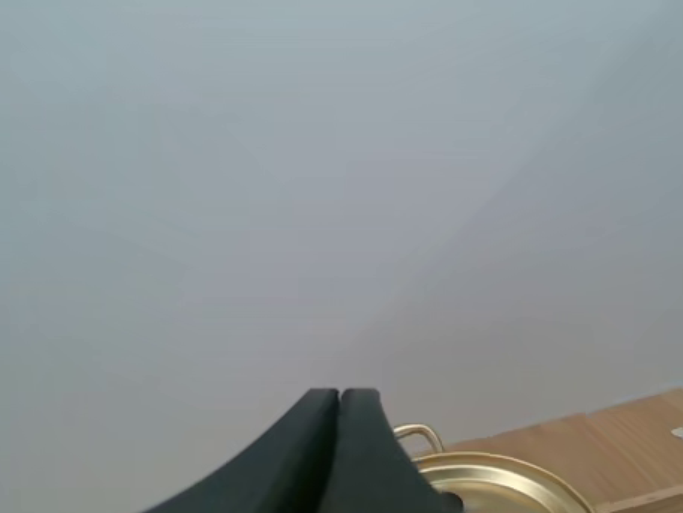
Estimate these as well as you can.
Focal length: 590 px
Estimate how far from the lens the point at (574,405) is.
525 mm.

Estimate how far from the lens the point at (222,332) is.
483 mm.

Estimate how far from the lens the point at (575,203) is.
476 mm.

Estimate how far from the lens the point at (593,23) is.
438 mm.

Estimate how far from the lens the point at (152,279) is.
467 mm.

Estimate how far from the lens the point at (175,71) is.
427 mm.

